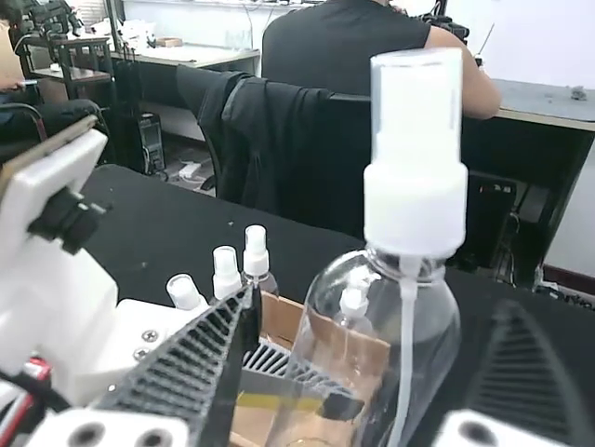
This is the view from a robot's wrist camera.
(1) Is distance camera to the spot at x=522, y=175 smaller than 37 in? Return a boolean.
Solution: False
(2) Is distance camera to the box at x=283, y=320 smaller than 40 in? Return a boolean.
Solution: True
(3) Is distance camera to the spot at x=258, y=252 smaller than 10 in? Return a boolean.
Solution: False
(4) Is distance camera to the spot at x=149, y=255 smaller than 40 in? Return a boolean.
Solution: True
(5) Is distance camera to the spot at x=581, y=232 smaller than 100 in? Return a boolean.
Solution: True
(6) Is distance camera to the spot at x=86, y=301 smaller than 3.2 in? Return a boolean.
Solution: False
